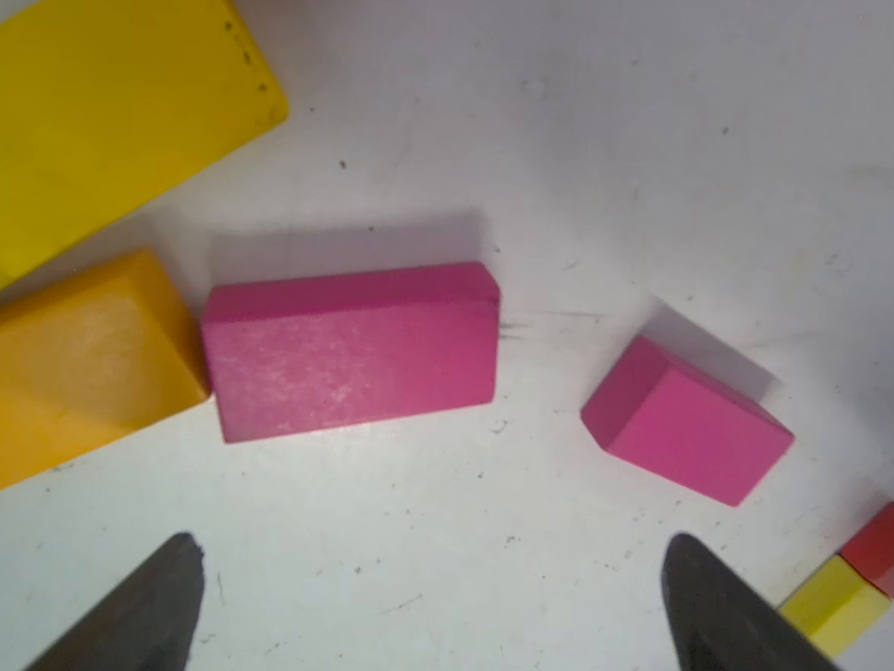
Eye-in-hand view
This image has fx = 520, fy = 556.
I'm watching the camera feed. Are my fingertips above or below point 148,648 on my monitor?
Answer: above
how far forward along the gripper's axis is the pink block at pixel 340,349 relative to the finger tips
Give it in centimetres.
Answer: ~2.4 centimetres
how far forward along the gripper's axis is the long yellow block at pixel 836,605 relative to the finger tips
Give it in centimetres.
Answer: ~6.6 centimetres
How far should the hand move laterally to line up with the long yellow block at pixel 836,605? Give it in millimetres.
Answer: right 160 millimetres
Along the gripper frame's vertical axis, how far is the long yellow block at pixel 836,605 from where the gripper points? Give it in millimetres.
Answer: down 118 millimetres
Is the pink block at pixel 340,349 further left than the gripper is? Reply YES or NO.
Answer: YES
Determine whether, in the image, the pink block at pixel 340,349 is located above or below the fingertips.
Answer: above
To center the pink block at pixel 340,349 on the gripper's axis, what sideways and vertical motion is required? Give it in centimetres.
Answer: left 2.0 centimetres; up 2.8 centimetres
